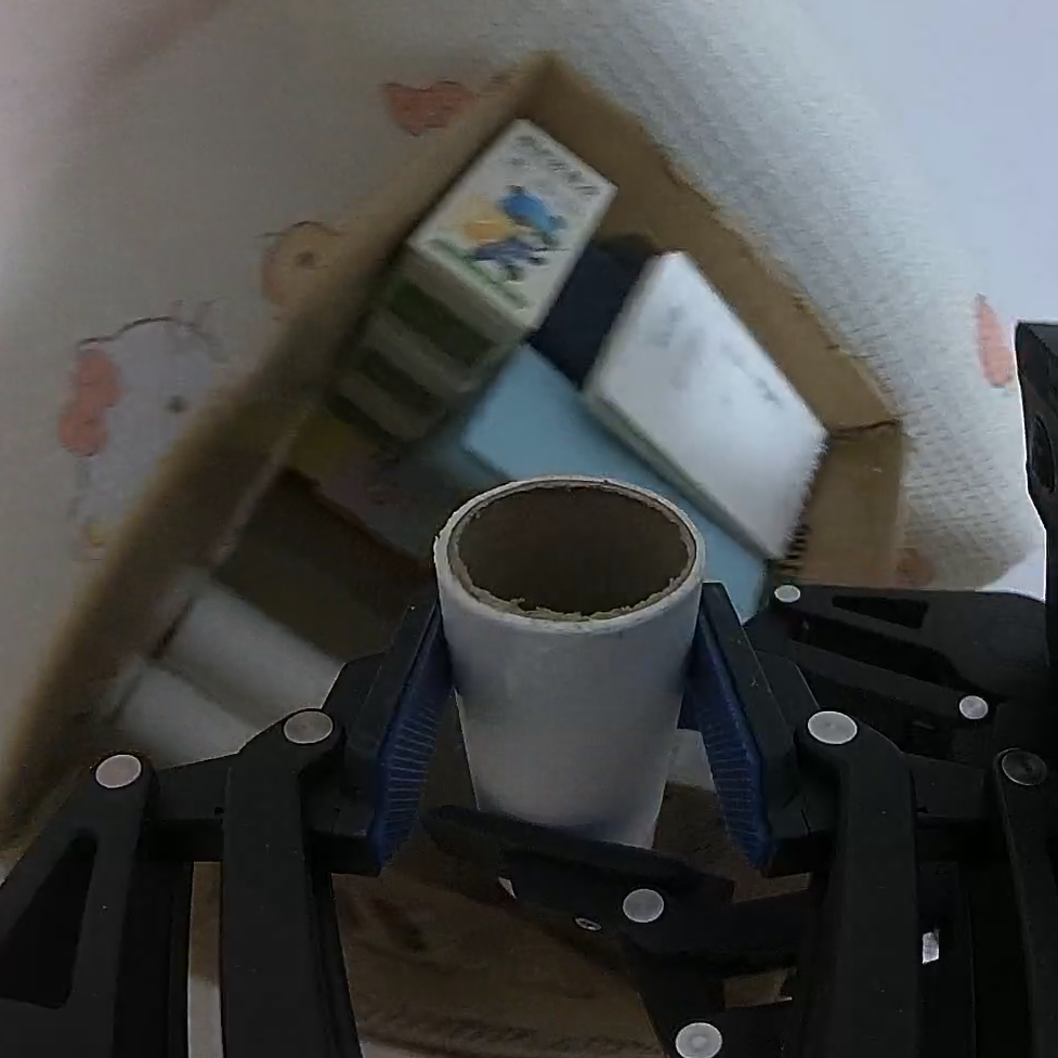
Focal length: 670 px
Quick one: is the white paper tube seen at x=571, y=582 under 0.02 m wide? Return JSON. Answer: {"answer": false}
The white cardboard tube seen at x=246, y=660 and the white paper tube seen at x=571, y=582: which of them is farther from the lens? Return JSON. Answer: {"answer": "white cardboard tube"}
